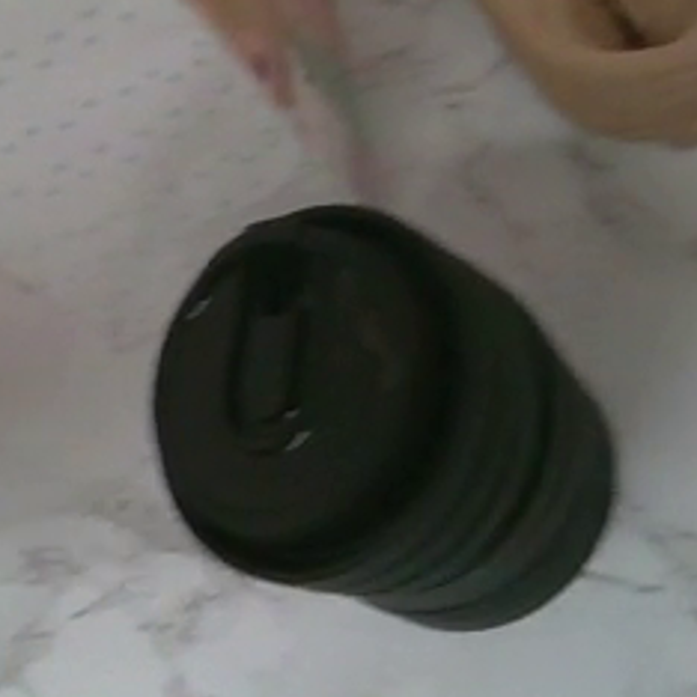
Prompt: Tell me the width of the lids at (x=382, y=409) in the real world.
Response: 7.9cm

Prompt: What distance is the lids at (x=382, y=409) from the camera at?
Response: 24.1cm

